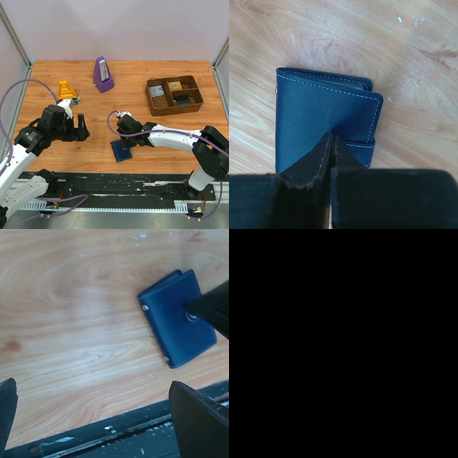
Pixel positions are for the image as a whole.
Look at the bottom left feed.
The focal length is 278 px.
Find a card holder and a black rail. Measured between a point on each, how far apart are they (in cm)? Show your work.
Card holder: pixel (172, 325), depth ~ 34.0 cm
Black rail: pixel (106, 446), depth ~ 35.7 cm
Gap across the image ~ 17.5 cm
Depth gap = 35.7 - 34.0 = 1.7 cm
Distance = sqrt(gap across the image**2 + depth gap**2) = sqrt(17.5**2 + 1.7**2) = 17.6 cm
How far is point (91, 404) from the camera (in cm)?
33.9
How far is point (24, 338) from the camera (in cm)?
30.1
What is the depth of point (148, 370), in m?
0.358
